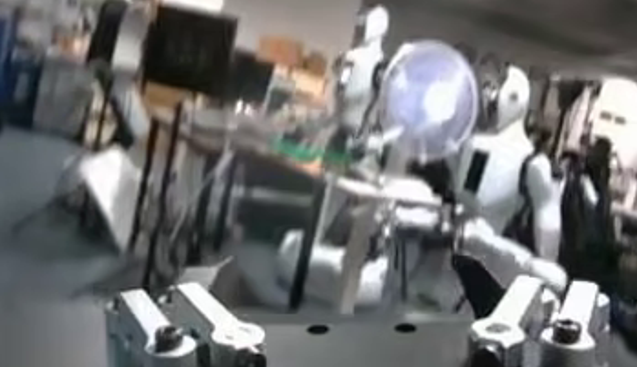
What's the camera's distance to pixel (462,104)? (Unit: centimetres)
181.6 centimetres

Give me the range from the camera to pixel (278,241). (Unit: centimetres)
411.3 centimetres

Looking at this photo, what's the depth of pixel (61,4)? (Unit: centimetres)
693.9 centimetres

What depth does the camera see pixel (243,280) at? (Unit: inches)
126.7 inches

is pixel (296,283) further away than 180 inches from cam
no

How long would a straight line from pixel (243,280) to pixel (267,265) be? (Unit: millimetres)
362 millimetres

